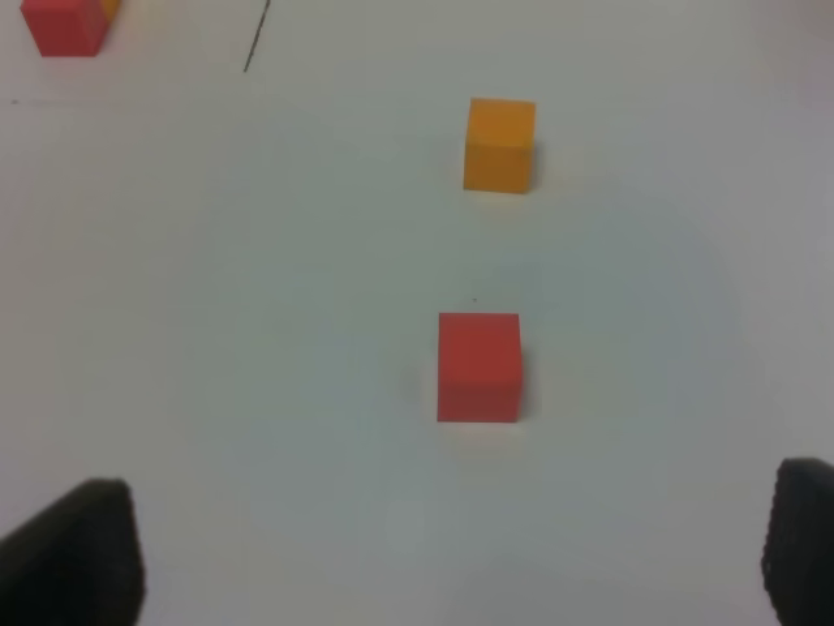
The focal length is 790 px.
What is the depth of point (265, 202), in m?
0.494
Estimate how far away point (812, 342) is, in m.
0.440
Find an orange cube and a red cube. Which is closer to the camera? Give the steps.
Orange cube: pixel (499, 145), depth ≈ 47.5 cm
Red cube: pixel (477, 365), depth ≈ 37.2 cm
Depths: 37.2 < 47.5
Answer: red cube
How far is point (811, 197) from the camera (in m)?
0.512
